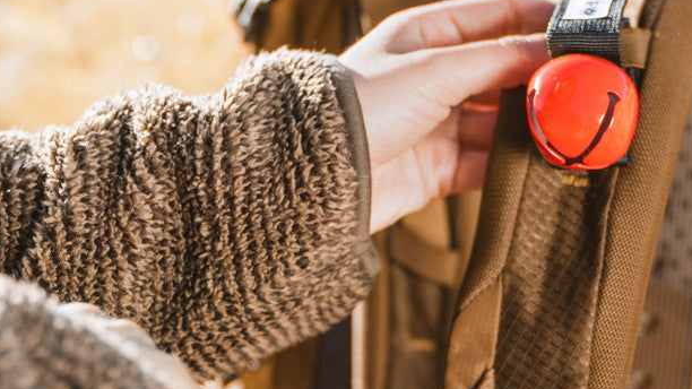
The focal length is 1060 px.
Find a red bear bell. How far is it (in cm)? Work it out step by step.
Location: (581, 111)
Endpoints: (562, 57), (603, 169)
Span in the image = sqrt((603 - 562)^2 + (169 - 57)^2) = 119 px
True span: about 4.3 cm
Depth = focal length * true span / span in the image = 1060 * 4.3 / 119 = 38.3 cm
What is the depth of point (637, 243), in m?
0.394
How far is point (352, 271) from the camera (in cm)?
41.4
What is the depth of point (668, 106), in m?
0.405
